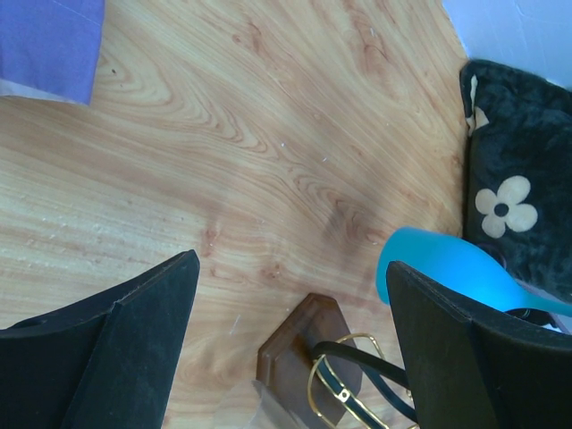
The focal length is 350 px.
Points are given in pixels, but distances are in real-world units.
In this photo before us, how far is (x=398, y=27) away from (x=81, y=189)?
405 millimetres

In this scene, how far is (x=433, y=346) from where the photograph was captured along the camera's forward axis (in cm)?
9.7

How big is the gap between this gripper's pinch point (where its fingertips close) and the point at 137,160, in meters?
0.166

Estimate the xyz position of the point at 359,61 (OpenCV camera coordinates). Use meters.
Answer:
(0.078, -0.179, 0.398)

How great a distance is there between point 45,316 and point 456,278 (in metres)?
0.283

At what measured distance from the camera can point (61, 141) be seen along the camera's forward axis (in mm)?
222

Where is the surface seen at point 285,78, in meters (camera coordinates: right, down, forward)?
(-0.006, -0.133, 0.332)

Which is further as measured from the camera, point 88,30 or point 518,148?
point 518,148

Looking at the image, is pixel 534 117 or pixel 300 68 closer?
pixel 300 68

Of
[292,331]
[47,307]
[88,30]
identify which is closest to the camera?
[88,30]

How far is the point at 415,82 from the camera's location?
0.483 meters

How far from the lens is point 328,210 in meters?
0.411

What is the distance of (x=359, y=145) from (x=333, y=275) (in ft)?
0.544

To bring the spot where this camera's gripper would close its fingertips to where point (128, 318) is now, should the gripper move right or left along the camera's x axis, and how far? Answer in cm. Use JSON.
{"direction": "left", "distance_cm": 4.0}

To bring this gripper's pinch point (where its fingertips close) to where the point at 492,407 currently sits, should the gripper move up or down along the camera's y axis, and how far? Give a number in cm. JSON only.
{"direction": "down", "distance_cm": 1.9}

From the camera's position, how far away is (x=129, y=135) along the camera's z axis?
248mm

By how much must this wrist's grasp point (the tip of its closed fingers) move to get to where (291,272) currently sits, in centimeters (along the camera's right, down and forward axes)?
(0.1, 4.2, 24.1)

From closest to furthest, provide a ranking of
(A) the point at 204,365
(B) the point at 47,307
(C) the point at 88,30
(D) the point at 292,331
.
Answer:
(C) the point at 88,30, (B) the point at 47,307, (A) the point at 204,365, (D) the point at 292,331

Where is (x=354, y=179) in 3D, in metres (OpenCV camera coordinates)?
(0.078, -0.048, 0.433)

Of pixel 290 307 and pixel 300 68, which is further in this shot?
pixel 290 307

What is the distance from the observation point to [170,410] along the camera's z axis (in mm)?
317

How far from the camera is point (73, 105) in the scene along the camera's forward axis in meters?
0.222

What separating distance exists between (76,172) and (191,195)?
3.38 inches

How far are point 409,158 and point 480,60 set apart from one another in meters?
0.231

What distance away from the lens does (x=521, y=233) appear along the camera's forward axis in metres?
0.570

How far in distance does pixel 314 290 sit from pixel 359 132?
0.199 meters

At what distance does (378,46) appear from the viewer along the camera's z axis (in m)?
0.415
